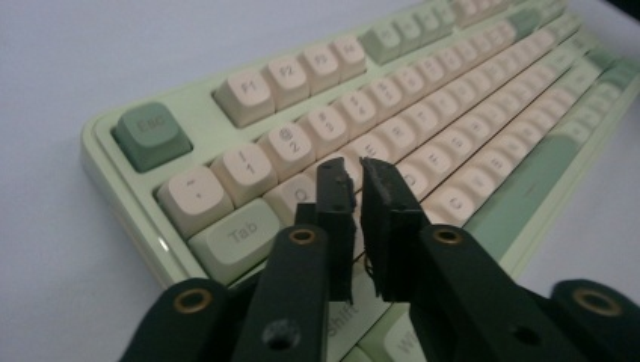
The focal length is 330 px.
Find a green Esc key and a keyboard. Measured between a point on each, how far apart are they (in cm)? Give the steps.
Green Esc key: pixel (150, 134), depth ≈ 10.3 cm
Keyboard: pixel (471, 91), depth ≈ 17.4 cm
Offset in the image plane ≈ 13.8 cm
Depth offset = 17.4 - 10.3 = 7.1 cm
Distance = sqrt(offset in the image plane^2 + depth offset^2) = sqrt(13.8^2 + 7.1^2) = 15.5 cm
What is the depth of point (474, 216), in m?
0.137
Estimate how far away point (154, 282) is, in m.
0.116
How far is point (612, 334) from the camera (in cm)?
5.1
